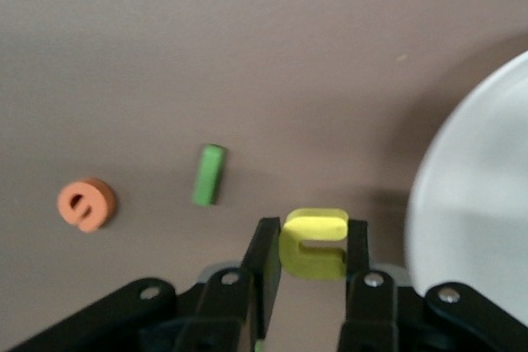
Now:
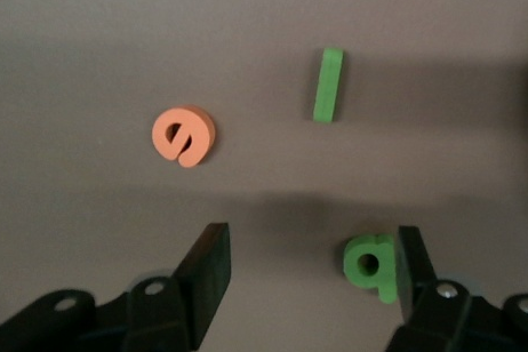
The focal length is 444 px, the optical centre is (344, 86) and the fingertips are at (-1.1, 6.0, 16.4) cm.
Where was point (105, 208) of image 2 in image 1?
[12, 260]
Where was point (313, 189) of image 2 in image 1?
[192, 257]
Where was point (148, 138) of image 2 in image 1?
[54, 205]
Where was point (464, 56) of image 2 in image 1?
[321, 163]
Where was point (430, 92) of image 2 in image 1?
[292, 188]
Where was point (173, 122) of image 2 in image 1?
[76, 193]
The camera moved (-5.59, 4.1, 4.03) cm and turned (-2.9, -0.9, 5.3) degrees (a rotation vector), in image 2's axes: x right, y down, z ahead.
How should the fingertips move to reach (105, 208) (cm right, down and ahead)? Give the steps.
In image 1: (12, 260)
Lens distortion: small
Corrected for the turn = (12, 260) rotated by (2.9, 0.9, -5.3) degrees = (45, 261)
Disparity in x = 45 - 105 = -60 px
Pixels from centre = 45 - 344 = -299 px
Depth = (focal length · move right - pixels from centre · move ahead) / disparity = (444 · (-5.59) - (-299) · 4.03) / (-60) = (-2481.96 - (-1204.97)) / (-60) = -1276.99 / (-60) = 21.3 cm
Right of the camera = (x - centre x) · depth / focal length = (105 - 344) · 21.3 / 444 = -11.5 cm
Down from the camera = (y - centre y) · depth / focal length = (208 - 86) · 21.3 / 444 = 5.9 cm
Offset = (right, down, depth) - fingertips = (-11.5, 5.9, 21.3) - (-1.1, 6.0, 16.4) = (-10.4, -0.1, 4.9) cm
Between the fingers? no
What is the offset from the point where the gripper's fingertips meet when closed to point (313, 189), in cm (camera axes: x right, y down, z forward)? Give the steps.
In image 1: (192, 257)
Lens distortion: small
Corrected for the turn = (192, 257) rotated by (2.9, 0.9, -5.3) degrees = (217, 244)
Disparity in x = 217 - 313 = -96 px
Pixels from centre = 217 - 344 = -127 px
Depth = (focal length · move right - pixels from centre · move ahead) / disparity = (444 · (-5.59) - (-127) · 4.03) / (-96) = (-2481.96 - (-511.81)) / (-96) = -1970.15 / (-96) = 20.5 cm
Right of the camera = (x - centre x) · depth / focal length = (313 - 344) · 20.5 / 444 = -1.4 cm
Down from the camera = (y - centre y) · depth / focal length = (189 - 86) · 20.5 / 444 = 4.8 cm
Offset = (right, down, depth) - fingertips = (-1.4, 4.8, 20.5) - (-1.1, 6.0, 16.4) = (-0.3, -1.2, 4.1) cm
Between the fingers? no
